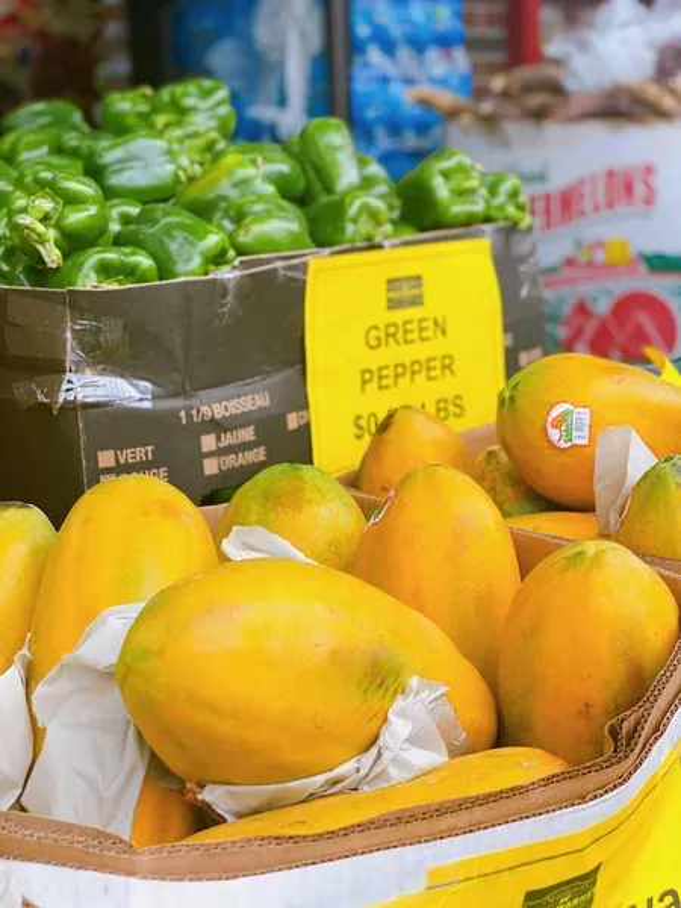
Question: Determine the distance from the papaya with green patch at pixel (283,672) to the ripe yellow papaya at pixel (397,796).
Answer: roughly 0.11 metres

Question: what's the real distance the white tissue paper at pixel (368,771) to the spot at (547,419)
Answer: roughly 0.58 metres

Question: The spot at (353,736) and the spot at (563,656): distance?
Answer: roughly 0.18 metres

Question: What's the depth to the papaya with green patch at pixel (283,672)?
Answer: roughly 1.20 metres

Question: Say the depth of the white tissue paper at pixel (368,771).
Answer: roughly 1.25 metres

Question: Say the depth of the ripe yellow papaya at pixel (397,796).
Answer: roughly 1.22 metres

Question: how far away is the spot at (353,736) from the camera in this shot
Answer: roughly 1.24 metres

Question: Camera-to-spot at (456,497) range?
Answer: roughly 1.46 metres

